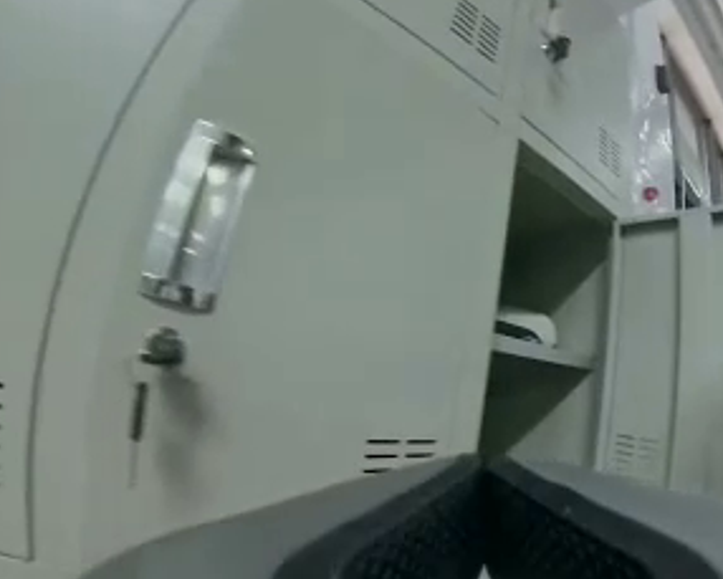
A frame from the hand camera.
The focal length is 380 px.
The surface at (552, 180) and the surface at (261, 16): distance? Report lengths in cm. ~36.8cm.
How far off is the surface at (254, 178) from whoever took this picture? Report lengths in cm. ~25.0cm.
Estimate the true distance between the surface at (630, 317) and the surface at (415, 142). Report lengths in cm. ~38.3cm.
